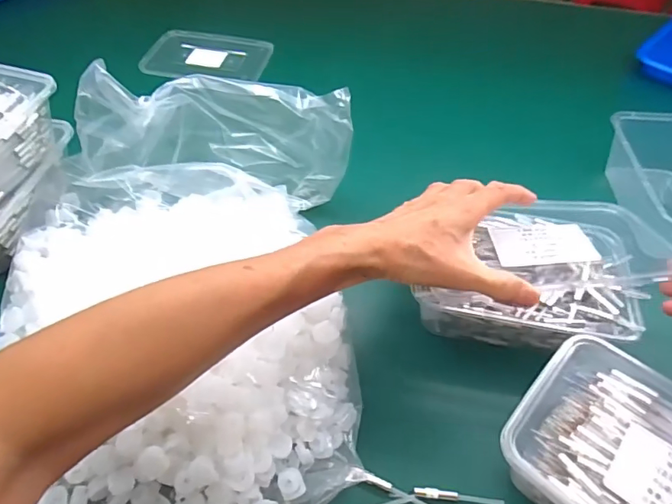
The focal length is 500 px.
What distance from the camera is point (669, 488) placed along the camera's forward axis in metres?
0.298

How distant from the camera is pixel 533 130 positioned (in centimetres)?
85.8

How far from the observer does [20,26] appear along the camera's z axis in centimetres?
86.0

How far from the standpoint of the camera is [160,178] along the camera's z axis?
478 millimetres

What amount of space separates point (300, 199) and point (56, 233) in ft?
0.738

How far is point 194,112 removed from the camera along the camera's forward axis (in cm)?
45.9

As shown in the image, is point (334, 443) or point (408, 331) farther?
point (408, 331)

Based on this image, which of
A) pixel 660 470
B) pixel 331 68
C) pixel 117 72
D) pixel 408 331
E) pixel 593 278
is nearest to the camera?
pixel 660 470

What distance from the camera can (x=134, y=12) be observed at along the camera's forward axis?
963 millimetres

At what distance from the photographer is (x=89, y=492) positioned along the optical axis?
32.4 cm

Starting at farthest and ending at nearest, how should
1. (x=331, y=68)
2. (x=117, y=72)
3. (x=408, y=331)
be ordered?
(x=117, y=72) → (x=331, y=68) → (x=408, y=331)

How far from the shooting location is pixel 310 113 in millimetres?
470

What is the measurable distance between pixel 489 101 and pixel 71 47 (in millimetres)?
772

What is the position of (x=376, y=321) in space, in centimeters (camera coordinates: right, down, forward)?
(3.7, 6.4, 46.2)

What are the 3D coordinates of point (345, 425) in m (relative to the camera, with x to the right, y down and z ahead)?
(0.006, 0.125, 0.362)

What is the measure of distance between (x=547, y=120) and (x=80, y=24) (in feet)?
2.828

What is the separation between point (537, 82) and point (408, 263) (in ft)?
2.167

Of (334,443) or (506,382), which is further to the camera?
(506,382)

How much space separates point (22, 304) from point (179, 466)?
18.0cm

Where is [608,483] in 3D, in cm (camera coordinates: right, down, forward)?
(15.8, 13.5, 30.1)

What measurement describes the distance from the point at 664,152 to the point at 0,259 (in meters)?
0.704

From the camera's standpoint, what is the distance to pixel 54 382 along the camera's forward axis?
19.8 cm

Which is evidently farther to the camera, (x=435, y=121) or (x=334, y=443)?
(x=435, y=121)
